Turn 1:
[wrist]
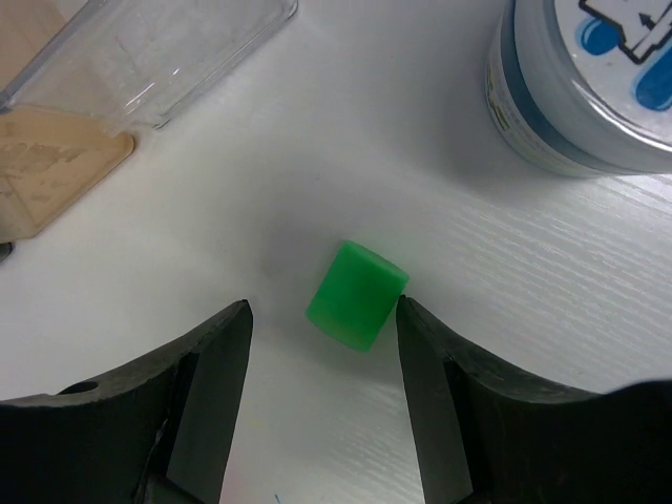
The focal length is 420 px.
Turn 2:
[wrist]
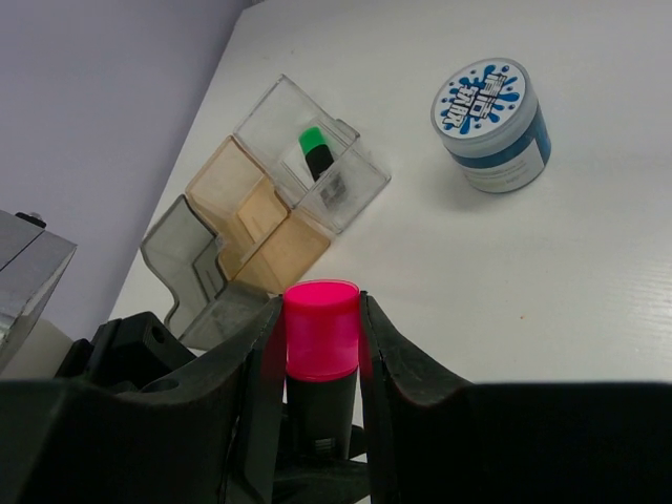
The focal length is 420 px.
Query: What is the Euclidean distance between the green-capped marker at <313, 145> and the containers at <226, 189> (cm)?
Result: Around 11.7 cm
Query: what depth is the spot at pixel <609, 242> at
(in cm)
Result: Around 25.3 cm
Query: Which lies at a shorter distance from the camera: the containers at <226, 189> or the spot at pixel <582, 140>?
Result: The spot at pixel <582, 140>
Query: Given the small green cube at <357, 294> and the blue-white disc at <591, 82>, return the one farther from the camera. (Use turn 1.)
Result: The small green cube
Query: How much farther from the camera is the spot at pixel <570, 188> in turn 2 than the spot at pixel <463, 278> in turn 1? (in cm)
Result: 13.4 cm
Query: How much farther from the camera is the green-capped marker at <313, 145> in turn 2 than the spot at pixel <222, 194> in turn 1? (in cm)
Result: 26.0 cm
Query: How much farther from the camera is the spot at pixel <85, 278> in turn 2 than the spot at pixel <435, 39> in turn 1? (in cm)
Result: 43.1 cm
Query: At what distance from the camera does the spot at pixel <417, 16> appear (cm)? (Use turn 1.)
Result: Around 13.4 cm
